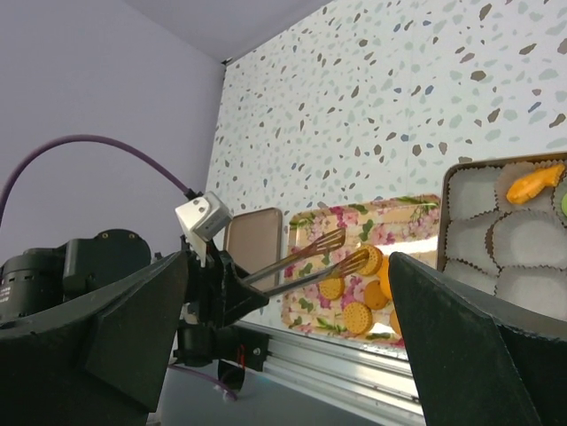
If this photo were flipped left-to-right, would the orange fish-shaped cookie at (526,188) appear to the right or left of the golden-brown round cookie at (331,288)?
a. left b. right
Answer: a
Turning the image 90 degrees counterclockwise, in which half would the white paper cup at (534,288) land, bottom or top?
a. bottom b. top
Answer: b
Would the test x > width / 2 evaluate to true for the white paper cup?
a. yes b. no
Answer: a
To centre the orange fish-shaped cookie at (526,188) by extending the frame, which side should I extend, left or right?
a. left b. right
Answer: b
